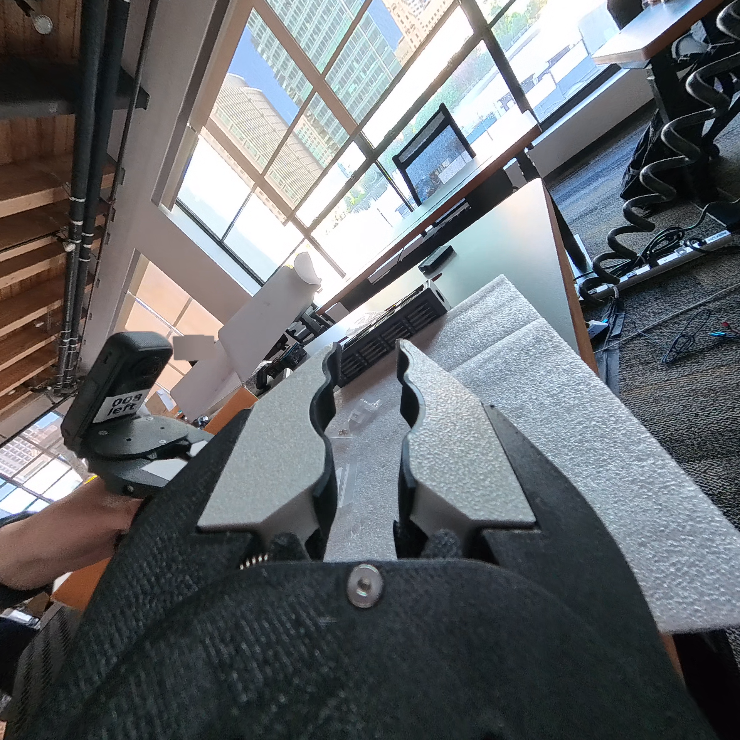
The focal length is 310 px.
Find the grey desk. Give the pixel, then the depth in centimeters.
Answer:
(508, 248), 35.4 centimeters

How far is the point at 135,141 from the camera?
3.470 meters

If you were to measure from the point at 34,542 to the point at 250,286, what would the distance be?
4.702 metres

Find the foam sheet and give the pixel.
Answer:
(560, 460)

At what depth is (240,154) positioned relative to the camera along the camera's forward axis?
3538 millimetres

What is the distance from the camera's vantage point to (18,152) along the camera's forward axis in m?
2.958

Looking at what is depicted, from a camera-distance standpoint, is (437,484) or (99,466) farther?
(99,466)

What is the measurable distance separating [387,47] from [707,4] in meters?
2.739

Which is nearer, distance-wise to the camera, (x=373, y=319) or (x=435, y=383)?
(x=435, y=383)

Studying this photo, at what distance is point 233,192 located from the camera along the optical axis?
12.721 feet

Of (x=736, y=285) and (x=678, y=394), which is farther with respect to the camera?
(x=736, y=285)

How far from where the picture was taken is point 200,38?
2685 mm

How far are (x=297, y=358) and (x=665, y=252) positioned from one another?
1.337m

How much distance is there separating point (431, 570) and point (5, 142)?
4.774 meters

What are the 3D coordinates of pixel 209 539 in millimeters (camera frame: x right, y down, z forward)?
(-31, 33, 61)

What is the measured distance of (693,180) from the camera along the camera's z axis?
3.734 feet

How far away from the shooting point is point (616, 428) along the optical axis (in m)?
0.126

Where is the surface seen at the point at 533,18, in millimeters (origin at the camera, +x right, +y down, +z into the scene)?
(1197, -2580, 2277)

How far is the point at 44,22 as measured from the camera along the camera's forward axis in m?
2.165
